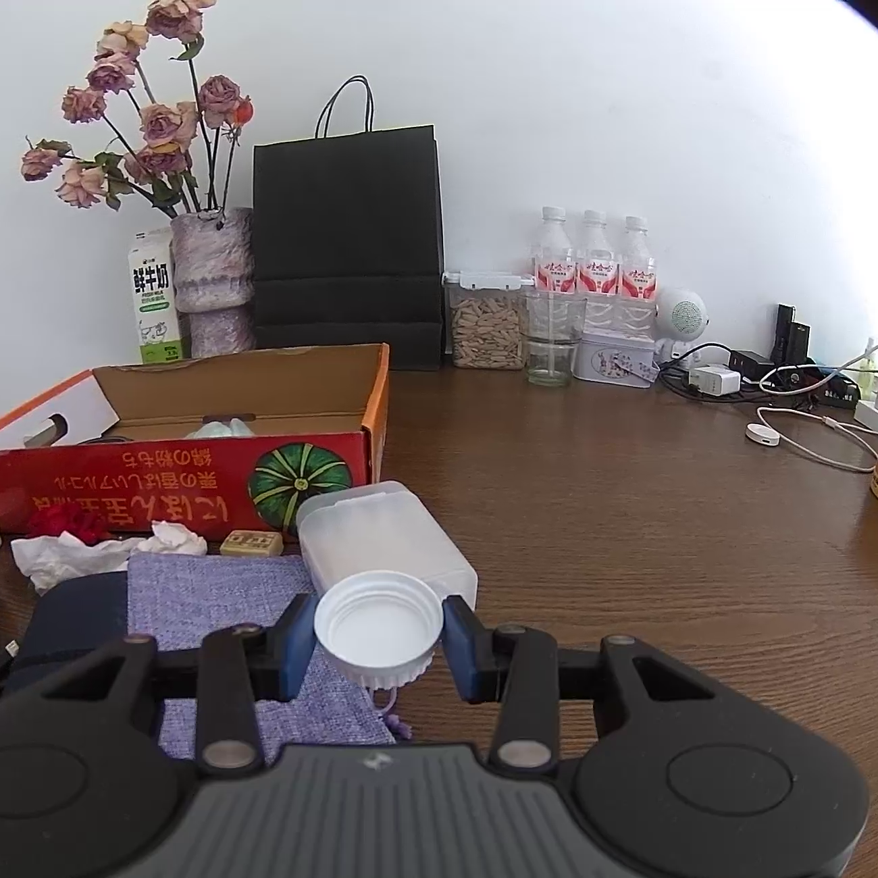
What does the white bottle cap at (378, 624) measure across (inches)? Tell me briefly.
Answer: 1.2 inches
Distance of the purple cloth pouch at (222, 595) from the lens (inches)? Tell me briefly.
Answer: The camera is 9.1 inches from the purple cloth pouch at (222, 595).
How far does the camera sit from the white bottle cap at (378, 624) (inches)? Tell me briefly.
Answer: It's roughly 4.8 inches from the lens.
